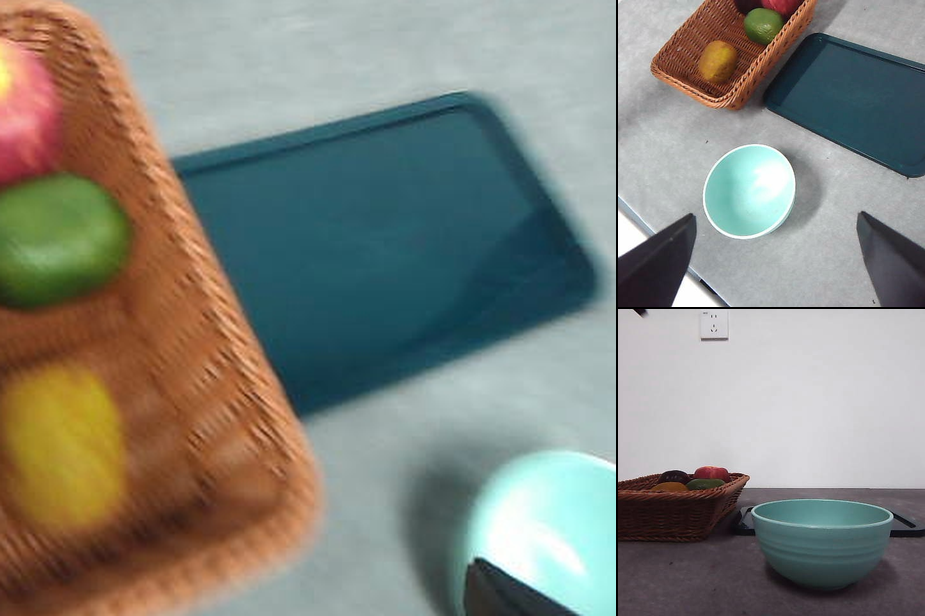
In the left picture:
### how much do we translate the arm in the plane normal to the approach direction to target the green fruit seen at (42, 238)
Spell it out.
Left by eight centimetres, up by one centimetre.

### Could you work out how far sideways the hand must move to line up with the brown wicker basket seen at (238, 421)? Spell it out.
Right by one centimetre.

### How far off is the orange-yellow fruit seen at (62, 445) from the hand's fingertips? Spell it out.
Twenty centimetres.

